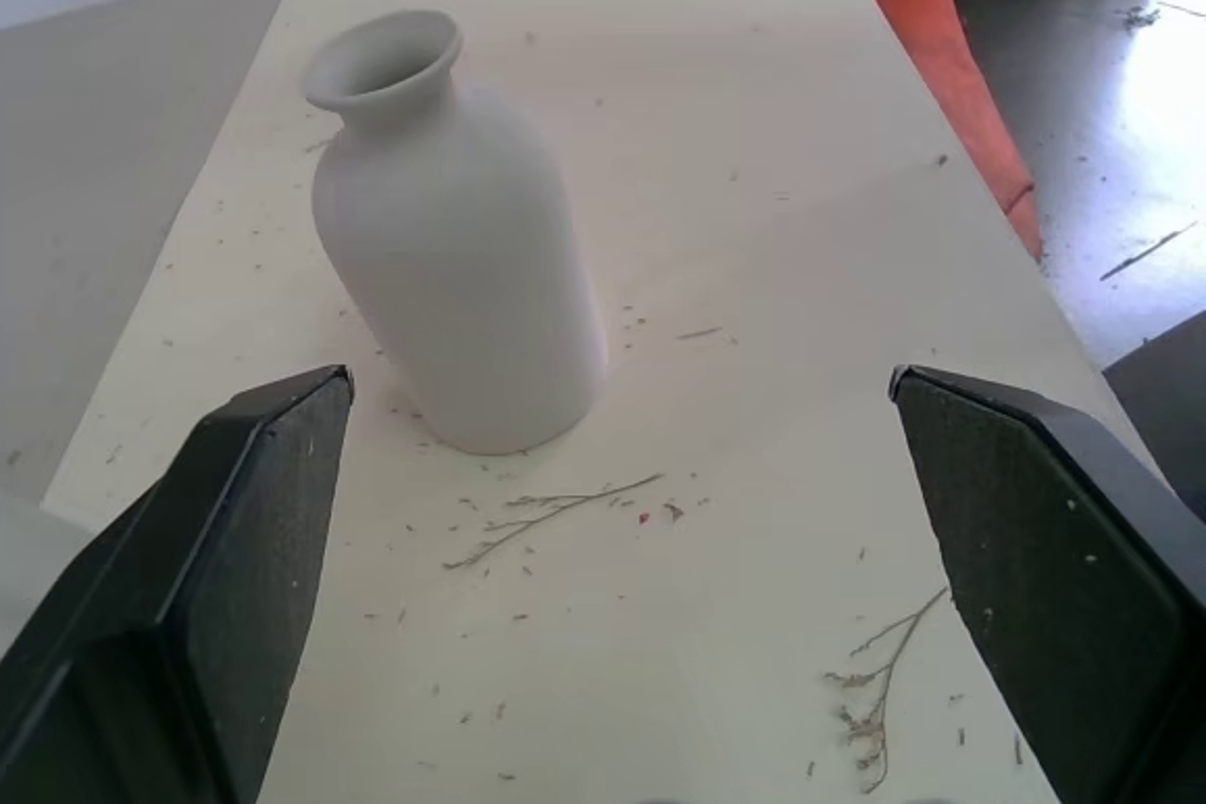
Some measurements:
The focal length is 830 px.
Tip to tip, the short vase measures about 145 mm.
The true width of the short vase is 71 mm.
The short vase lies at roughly 226 mm from the camera.
